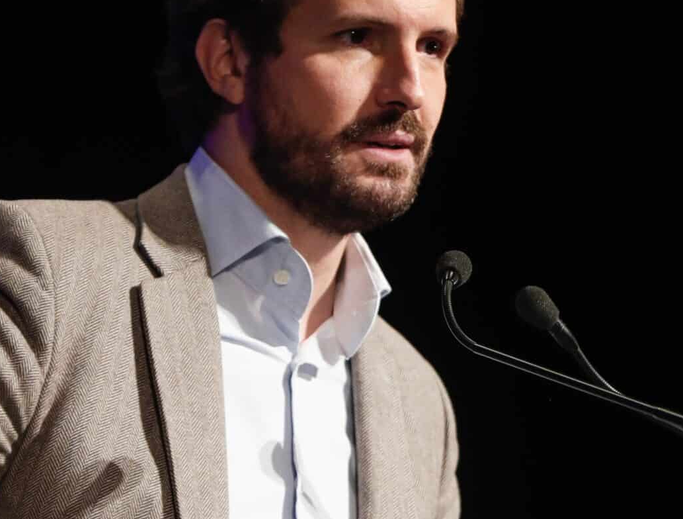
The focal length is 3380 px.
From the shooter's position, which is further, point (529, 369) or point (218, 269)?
point (218, 269)

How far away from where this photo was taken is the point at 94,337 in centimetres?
431

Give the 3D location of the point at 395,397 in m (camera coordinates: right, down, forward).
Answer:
(0.08, 0.21, 5.06)

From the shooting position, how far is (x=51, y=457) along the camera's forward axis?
4.12 m

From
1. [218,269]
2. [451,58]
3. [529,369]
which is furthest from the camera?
[451,58]

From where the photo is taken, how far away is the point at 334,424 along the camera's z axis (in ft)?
15.8

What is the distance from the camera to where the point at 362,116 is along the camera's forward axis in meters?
5.03

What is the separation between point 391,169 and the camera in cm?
503

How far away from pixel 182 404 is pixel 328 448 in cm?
47

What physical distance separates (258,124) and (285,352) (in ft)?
1.54

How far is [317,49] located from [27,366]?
3.55ft

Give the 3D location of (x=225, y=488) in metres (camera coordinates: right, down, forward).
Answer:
(-0.15, 0.29, 4.24)

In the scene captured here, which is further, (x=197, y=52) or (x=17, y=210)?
(x=197, y=52)

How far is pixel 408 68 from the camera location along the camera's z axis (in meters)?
5.00

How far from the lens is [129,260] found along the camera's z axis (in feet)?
15.0

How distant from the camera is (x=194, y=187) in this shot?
16.6 feet

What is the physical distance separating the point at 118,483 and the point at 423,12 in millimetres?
1231

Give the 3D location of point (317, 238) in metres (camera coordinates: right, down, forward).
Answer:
(-0.04, -0.03, 5.12)

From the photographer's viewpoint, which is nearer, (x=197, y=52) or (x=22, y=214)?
(x=22, y=214)

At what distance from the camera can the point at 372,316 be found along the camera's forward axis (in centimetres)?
505

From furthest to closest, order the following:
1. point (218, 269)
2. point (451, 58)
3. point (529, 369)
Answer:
point (451, 58) → point (218, 269) → point (529, 369)

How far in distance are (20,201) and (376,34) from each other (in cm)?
80

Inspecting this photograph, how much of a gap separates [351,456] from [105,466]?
0.75 meters
